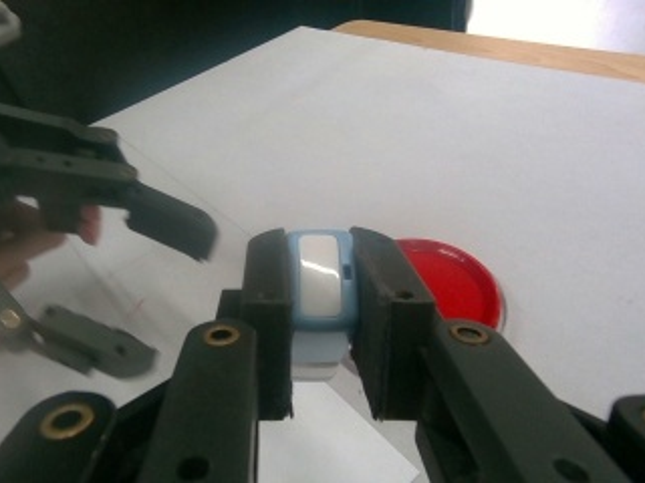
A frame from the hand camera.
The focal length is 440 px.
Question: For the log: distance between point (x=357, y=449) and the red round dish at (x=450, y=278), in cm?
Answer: approximately 9.1 centimeters

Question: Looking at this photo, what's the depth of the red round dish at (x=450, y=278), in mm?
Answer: approximately 218 millimeters

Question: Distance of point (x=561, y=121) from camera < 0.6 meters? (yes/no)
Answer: yes

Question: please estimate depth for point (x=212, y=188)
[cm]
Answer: approximately 32.7 centimeters

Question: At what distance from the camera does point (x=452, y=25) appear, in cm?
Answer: approximately 133.0 centimeters

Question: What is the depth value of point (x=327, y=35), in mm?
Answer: approximately 533 millimeters

